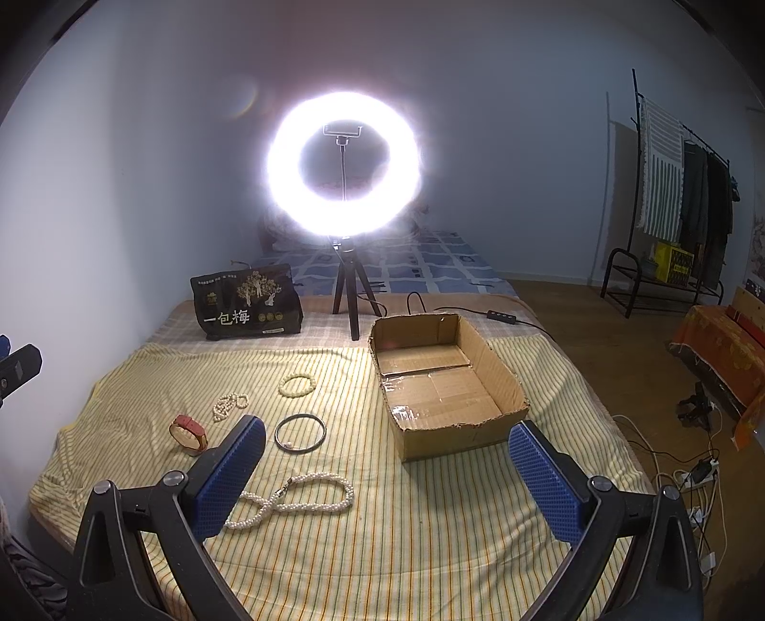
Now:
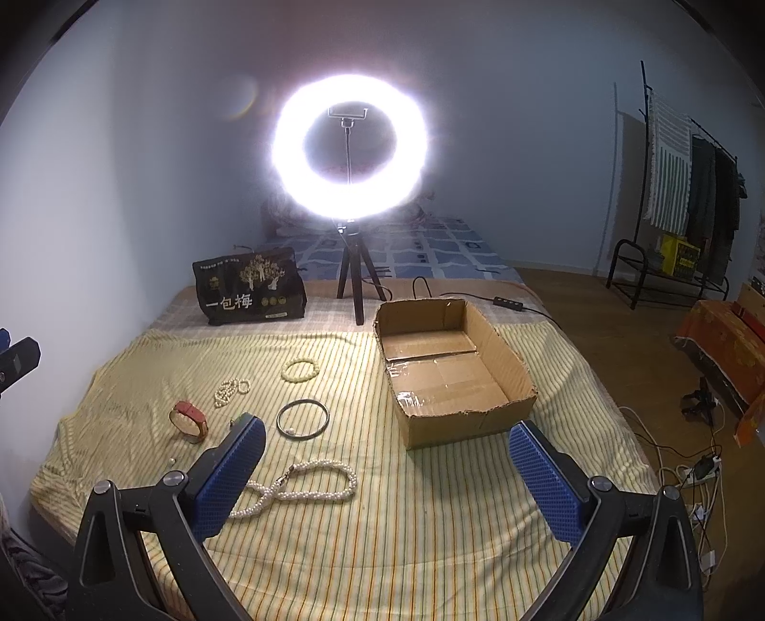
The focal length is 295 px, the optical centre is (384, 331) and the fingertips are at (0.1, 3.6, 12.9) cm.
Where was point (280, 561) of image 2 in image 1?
[279, 570]
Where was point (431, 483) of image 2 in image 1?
[426, 494]
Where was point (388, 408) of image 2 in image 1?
[384, 421]
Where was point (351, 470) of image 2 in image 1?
[347, 482]
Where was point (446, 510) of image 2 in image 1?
[441, 520]
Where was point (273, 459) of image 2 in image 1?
[272, 471]
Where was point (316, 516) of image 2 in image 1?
[314, 527]
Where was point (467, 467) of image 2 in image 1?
[461, 479]
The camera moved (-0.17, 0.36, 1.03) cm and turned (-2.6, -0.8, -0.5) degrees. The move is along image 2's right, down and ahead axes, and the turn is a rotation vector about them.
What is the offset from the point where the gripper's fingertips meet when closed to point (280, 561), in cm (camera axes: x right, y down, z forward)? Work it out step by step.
Match in image 1: (279, 570)
Lens distortion: too large to triangulate
Depth by eye ≈ 20.6 cm
Right of the camera ≈ -10.1 cm
Down from the camera ≈ 22.2 cm
From the fingertips = (right, down, depth) − fingertips = (-10.1, 22.2, 20.6) − (0.1, 3.6, 12.9) = (-10.2, 18.6, 7.7) cm
Between the fingers? no
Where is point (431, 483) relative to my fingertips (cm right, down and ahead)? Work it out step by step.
Match in image 1: (426, 494)
Lens distortion: too large to triangulate
Depth by eye ≈ 28.6 cm
Right of the camera ≈ 5.0 cm
Down from the camera ≈ 16.4 cm
From the fingertips = (right, down, depth) − fingertips = (5.0, 16.4, 28.6) − (0.1, 3.6, 12.9) = (4.9, 12.8, 15.7) cm
Between the fingers? no
